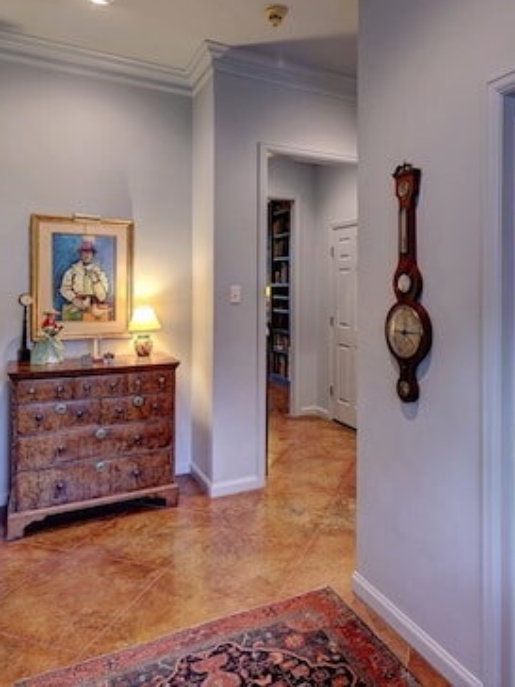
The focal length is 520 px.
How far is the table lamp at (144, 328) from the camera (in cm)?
341.4
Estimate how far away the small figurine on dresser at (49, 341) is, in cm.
313.1
